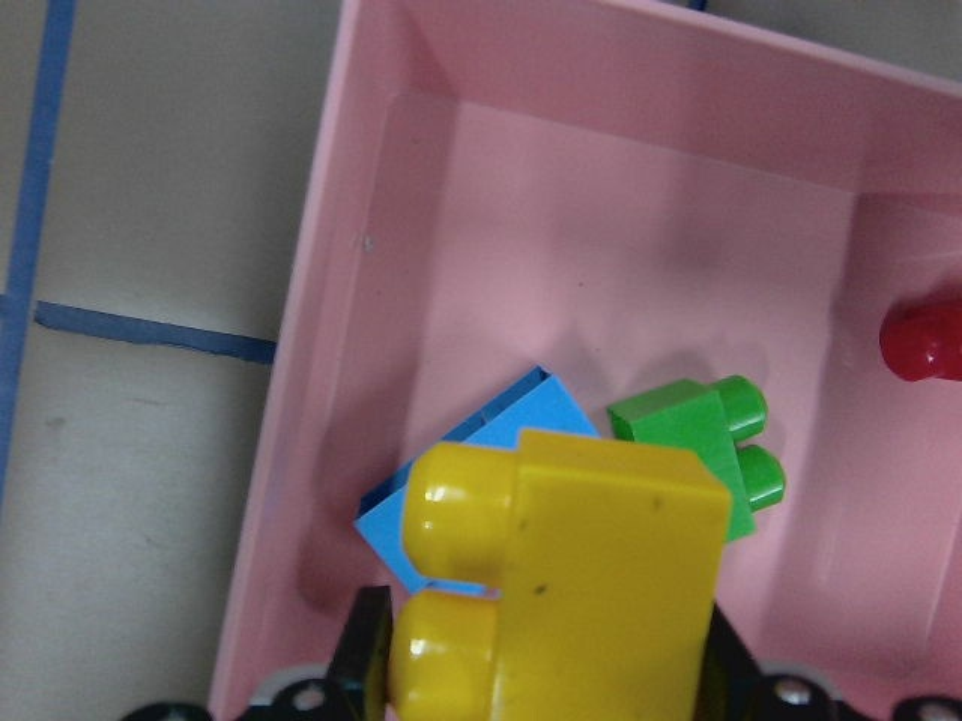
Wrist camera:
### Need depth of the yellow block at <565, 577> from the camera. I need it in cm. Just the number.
12.1

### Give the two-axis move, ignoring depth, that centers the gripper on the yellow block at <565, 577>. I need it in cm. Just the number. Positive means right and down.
0.2, -2.4

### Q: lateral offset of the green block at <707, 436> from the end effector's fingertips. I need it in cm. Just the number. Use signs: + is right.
7.3

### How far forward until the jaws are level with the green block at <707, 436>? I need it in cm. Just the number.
11.5

